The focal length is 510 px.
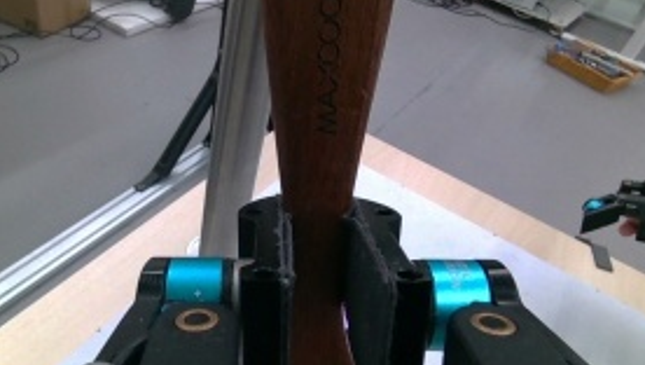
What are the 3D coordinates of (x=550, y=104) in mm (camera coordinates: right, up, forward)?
(1038, 355, 2486)

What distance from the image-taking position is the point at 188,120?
1518 mm

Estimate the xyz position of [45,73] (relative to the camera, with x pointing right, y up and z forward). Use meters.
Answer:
(-1.016, 0.401, 1.786)

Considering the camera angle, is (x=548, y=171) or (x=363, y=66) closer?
(x=363, y=66)

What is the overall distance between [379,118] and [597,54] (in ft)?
5.056

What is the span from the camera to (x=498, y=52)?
9.311 feet

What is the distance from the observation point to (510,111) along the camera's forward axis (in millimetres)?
2344

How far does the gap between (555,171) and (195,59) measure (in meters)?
1.479

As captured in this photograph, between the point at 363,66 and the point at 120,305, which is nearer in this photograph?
the point at 363,66

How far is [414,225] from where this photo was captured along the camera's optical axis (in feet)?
2.056

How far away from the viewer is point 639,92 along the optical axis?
281.5 centimetres

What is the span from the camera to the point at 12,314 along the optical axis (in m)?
1.022

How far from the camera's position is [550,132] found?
2272mm

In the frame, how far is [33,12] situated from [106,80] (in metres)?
0.432

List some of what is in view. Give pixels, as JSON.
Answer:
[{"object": "pole", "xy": [234, 113]}]

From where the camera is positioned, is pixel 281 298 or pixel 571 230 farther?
pixel 571 230

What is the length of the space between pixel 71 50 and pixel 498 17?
248.4 cm

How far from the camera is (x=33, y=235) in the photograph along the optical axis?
122.9 centimetres
